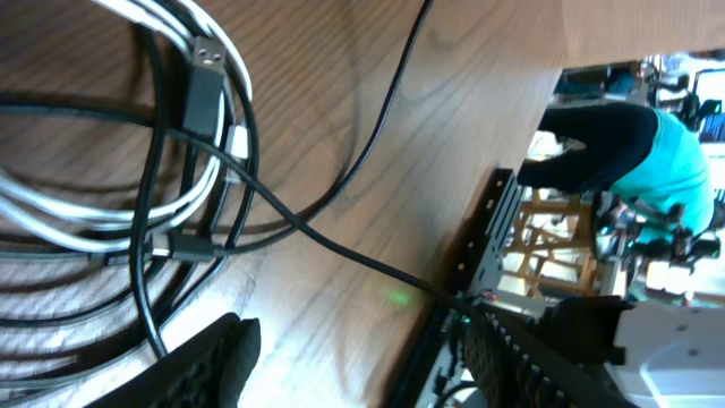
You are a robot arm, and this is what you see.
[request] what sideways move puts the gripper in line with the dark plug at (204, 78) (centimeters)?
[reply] Left by 6.8 cm.
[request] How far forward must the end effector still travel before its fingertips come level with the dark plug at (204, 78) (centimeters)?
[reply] Approximately 9.3 cm.
